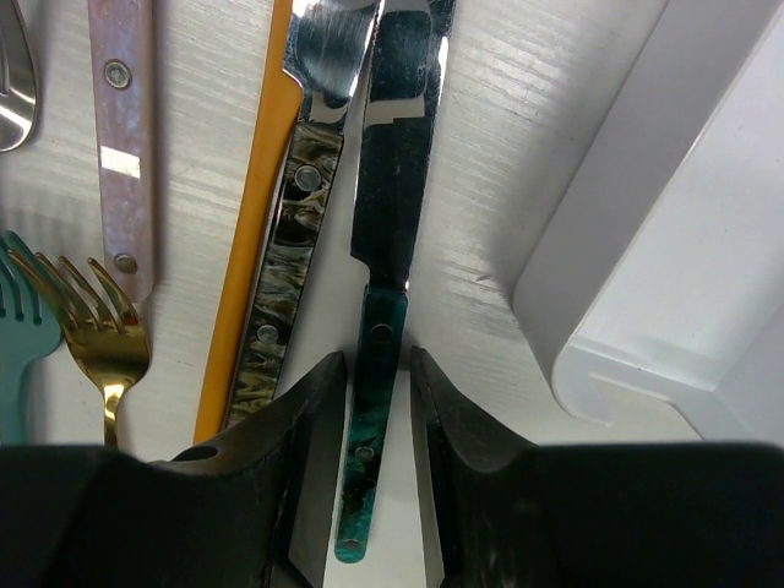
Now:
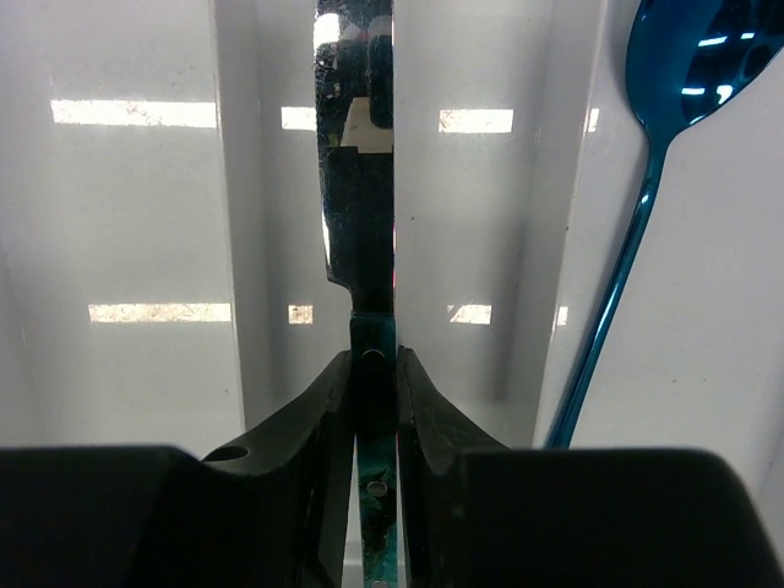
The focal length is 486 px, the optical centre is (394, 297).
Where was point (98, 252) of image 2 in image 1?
out of view
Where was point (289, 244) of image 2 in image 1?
out of view
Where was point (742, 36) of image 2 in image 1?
out of view
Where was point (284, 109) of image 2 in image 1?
out of view
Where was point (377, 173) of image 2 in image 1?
moved
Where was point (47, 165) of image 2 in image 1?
out of view
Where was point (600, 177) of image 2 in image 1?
out of view
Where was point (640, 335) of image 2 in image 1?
out of view
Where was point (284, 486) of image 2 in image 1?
on the gripper
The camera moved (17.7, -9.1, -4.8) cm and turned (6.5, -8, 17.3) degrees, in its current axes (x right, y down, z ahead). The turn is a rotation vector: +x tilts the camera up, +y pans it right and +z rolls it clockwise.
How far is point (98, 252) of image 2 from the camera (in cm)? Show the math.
In image 1: out of view, so can't triangulate
Estimated depth: about 14.4 cm
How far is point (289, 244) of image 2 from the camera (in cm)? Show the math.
In image 1: out of view, so can't triangulate
Estimated depth: about 14.5 cm
